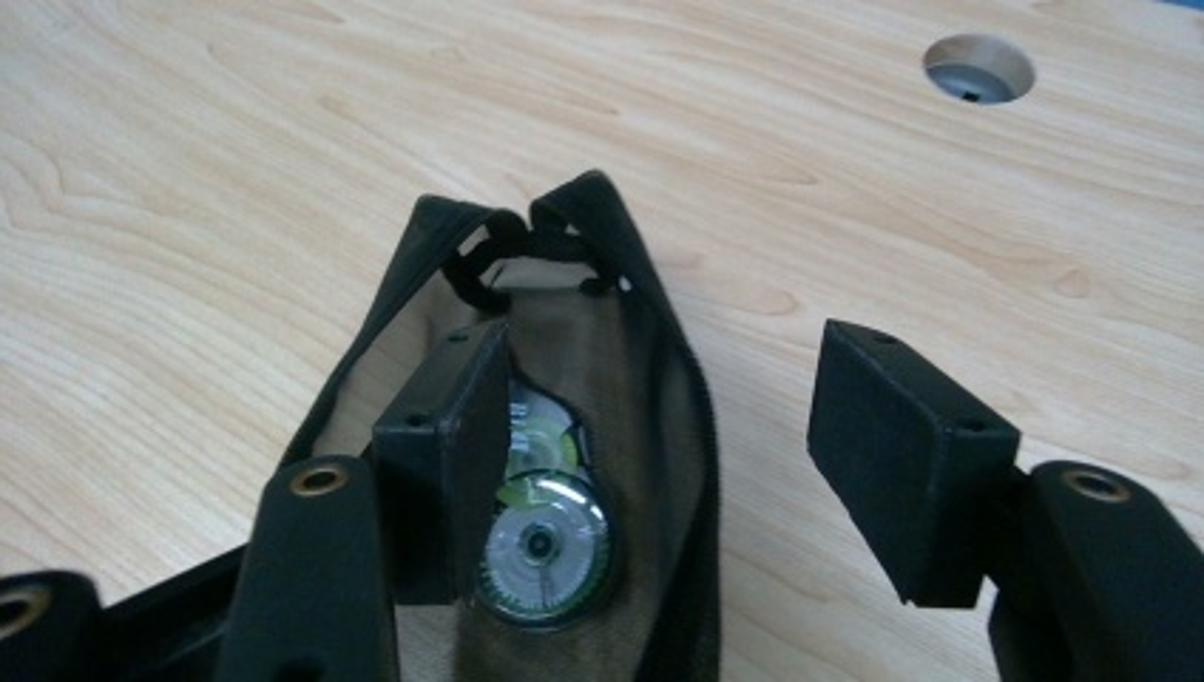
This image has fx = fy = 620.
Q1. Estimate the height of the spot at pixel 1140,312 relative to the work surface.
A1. ~0.000 m

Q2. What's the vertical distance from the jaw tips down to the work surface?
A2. ~0.106 m

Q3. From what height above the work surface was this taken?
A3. ~0.208 m

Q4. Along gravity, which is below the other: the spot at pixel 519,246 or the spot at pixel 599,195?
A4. the spot at pixel 519,246

